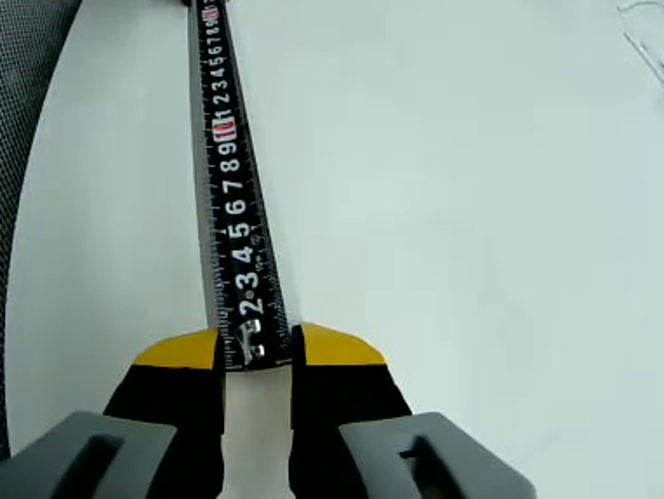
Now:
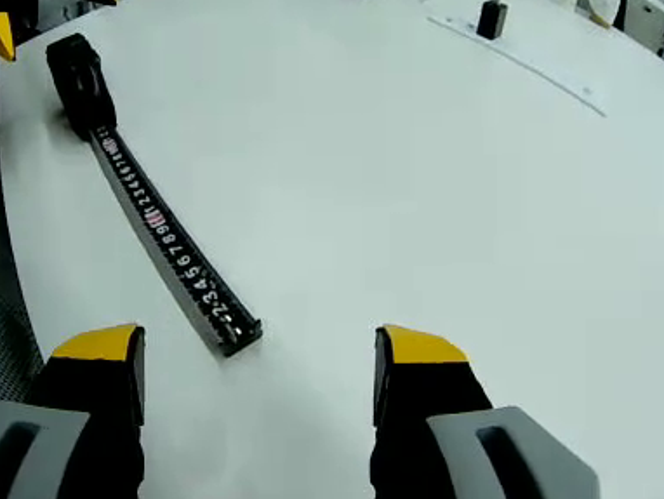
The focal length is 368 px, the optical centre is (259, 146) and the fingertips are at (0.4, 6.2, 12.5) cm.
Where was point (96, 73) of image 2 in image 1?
out of view
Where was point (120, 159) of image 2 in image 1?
[215, 34]
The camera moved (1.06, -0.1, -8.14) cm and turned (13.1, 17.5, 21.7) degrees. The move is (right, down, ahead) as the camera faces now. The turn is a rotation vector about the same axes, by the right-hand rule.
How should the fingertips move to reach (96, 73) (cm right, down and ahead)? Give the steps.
Same point in image 1: out of view, so can't triangulate
Estimated depth ≈ 30.5 cm
Right of the camera ≈ -14.7 cm
Down from the camera ≈ -6.6 cm
Offset = (right, down, depth) - fingertips = (-14.7, -6.6, 30.5) - (0.4, 6.2, 12.5) = (-15.1, -12.8, 18.0) cm
Between the fingers? no
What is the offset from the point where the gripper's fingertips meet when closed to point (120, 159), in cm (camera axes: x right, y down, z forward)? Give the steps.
Same point in image 1: (215, 34)
Lens distortion: too large to triangulate
Estimated depth ≈ 27.8 cm
Right of the camera ≈ -11.0 cm
Down from the camera ≈ 1.0 cm
Offset = (right, down, depth) - fingertips = (-11.0, 1.0, 27.8) - (0.4, 6.2, 12.5) = (-11.4, -5.2, 15.3) cm
Between the fingers? no
